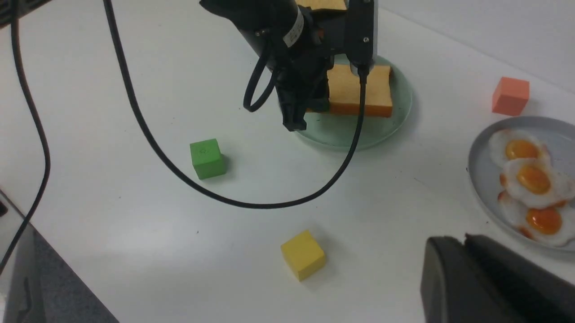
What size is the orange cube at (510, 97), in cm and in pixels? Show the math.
Actual size ≈ 4.9 cm
Endpoints: (507, 115), (514, 78)
Size in pixels = √((514 - 507)² + (115 - 78)²) = 38 px
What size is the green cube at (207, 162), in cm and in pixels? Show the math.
Actual size ≈ 4.7 cm
Endpoints: (203, 141), (211, 177)
Size in pixels = √((211 - 203)² + (177 - 141)²) = 37 px
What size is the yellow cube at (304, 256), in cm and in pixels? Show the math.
Actual size ≈ 4.5 cm
Endpoints: (292, 238), (315, 272)
Size in pixels = √((315 - 292)² + (272 - 238)²) = 41 px
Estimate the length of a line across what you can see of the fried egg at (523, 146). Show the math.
Actual size ≈ 7.1 cm
Endpoints: (489, 149), (545, 145)
Size in pixels = √((545 - 489)² + (149 - 145)²) = 56 px
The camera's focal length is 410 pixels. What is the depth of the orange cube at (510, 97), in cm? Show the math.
Distance = focal length · actual size / size in pixels = 410 · 4.9 / 38 = 52.9 cm
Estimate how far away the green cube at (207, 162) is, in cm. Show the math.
Distance = focal length · actual size / size in pixels = 410 · 4.7 / 37 = 52.1 cm
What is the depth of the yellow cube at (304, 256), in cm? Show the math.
Distance = focal length · actual size / size in pixels = 410 · 4.5 / 41 = 45.0 cm
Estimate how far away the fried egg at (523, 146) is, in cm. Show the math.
Distance = focal length · actual size / size in pixels = 410 · 7.1 / 56 = 52.0 cm
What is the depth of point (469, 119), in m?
0.563
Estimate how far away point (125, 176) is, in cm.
54.0
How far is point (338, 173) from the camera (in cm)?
51.8
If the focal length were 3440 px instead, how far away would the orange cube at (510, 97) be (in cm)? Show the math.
Distance = focal length · actual size / size in pixels = 3440 · 4.9 / 38 = 443.6 cm
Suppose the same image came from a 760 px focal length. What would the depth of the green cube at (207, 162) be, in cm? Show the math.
Distance = focal length · actual size / size in pixels = 760 · 4.7 / 37 = 96.5 cm
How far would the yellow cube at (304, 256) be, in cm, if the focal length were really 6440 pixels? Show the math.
Distance = focal length · actual size / size in pixels = 6440 · 4.5 / 41 = 706.8 cm
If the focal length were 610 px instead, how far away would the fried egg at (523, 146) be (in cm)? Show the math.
Distance = focal length · actual size / size in pixels = 610 · 7.1 / 56 = 77.3 cm
